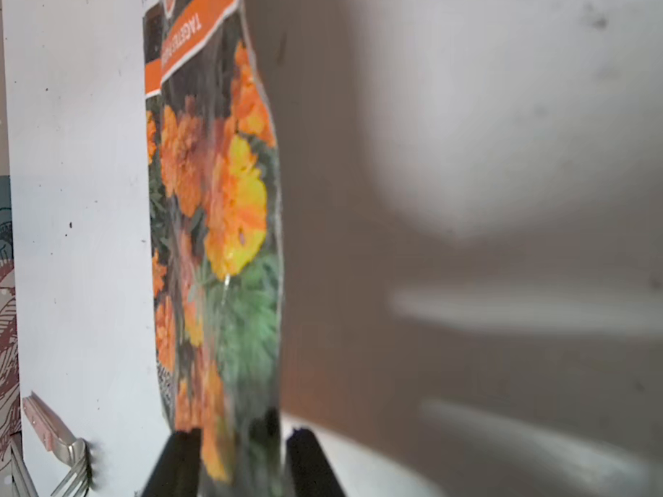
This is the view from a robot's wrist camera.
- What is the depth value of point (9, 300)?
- I'd say 0.495 m.
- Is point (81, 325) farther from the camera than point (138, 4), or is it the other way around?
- Point (81, 325), I'd say.
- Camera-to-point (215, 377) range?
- Estimated at 0.095 m.
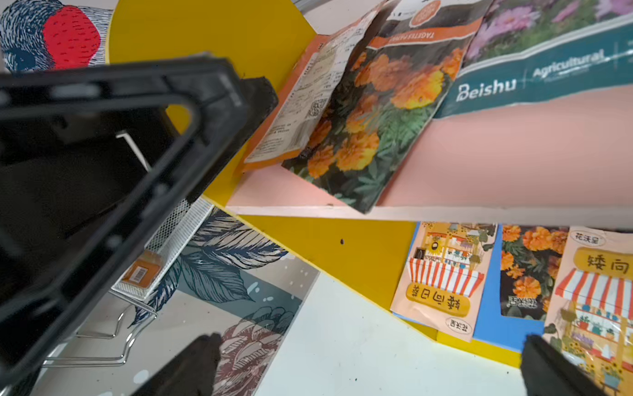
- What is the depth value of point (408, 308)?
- I'd say 0.390 m.
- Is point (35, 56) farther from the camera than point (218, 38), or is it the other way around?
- Point (35, 56), I'd say.
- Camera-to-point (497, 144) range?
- Estimated at 0.112 m.
